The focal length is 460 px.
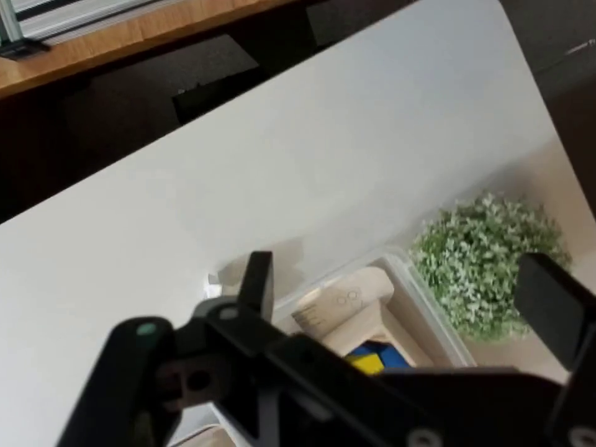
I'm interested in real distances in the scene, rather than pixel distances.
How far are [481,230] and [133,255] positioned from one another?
34.6cm

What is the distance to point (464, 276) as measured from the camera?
32.4cm

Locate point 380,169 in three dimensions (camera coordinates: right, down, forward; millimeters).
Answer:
(81, -53, 444)

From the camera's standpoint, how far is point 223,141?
457mm

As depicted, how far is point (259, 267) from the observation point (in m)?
0.144

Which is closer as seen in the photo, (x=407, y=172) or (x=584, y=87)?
(x=407, y=172)

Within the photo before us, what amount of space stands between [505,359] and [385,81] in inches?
12.09

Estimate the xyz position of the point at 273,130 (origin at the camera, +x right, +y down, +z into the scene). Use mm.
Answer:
(-24, -92, 450)

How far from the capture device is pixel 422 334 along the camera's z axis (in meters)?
0.456

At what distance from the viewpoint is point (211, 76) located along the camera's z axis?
115.0 centimetres

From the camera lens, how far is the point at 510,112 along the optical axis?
1.386ft

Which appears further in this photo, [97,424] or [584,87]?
[584,87]

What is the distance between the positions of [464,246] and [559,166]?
17.4 centimetres

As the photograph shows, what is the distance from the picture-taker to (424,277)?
1.157 feet

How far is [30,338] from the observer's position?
0.510 metres

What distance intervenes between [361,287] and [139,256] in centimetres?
23.4

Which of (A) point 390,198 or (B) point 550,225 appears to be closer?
(B) point 550,225

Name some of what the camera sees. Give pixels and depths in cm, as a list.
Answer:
- bushy potted plant (488, 267): 31.7 cm
